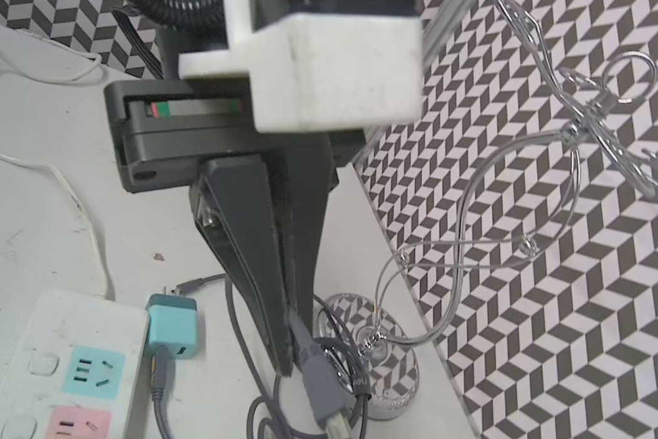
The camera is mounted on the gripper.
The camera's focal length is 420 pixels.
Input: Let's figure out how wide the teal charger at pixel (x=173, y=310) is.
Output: It's about 0.042 m across.
